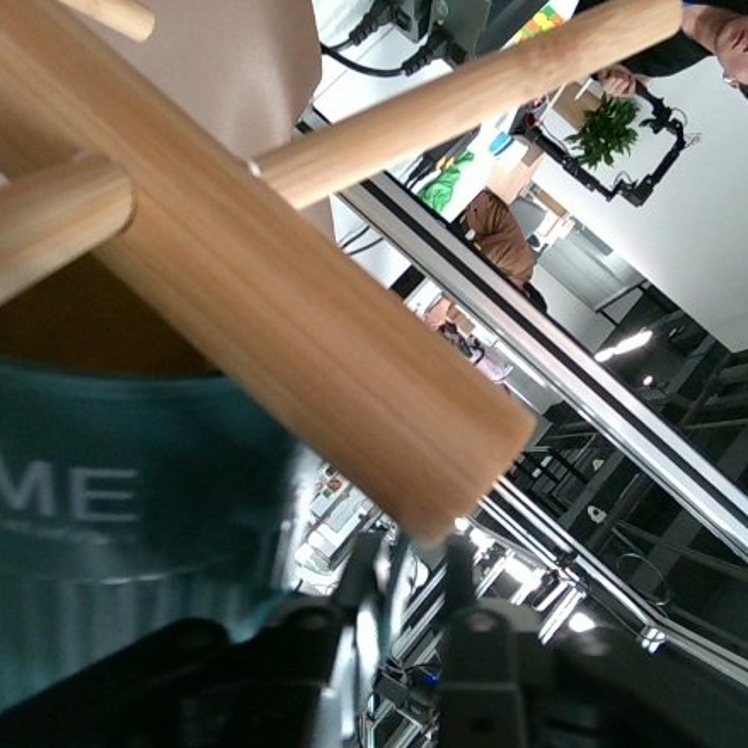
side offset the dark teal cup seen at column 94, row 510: left: 4.6 cm
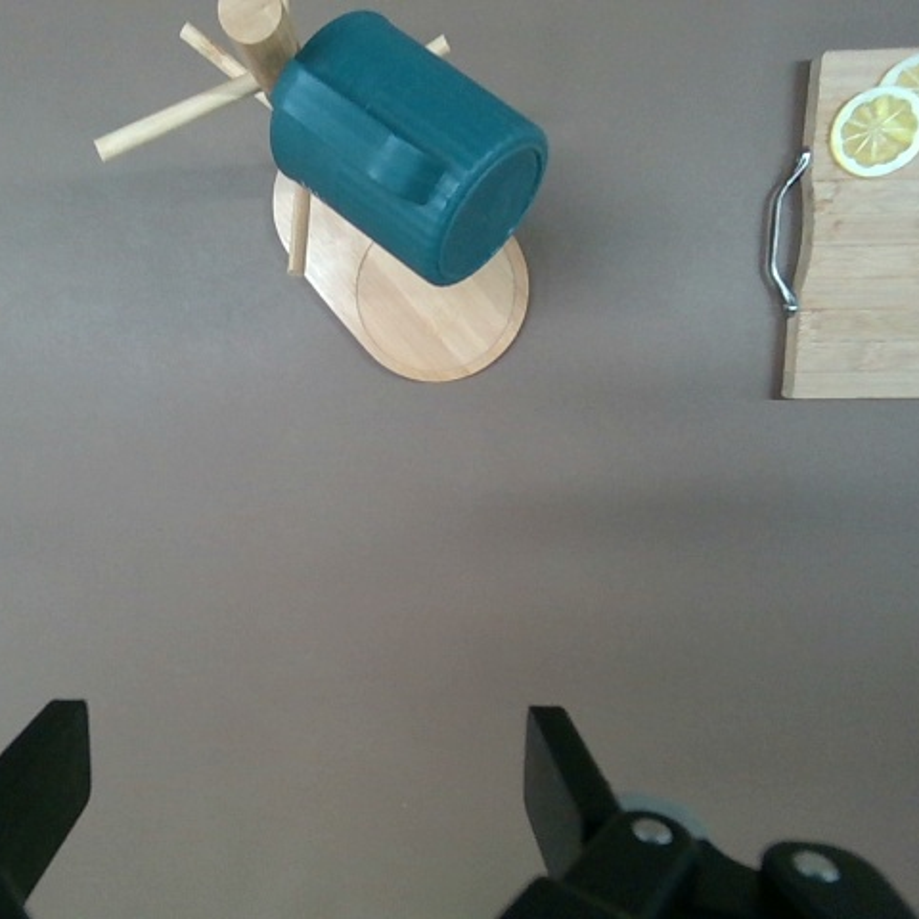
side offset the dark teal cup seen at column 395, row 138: right: 2.4 cm
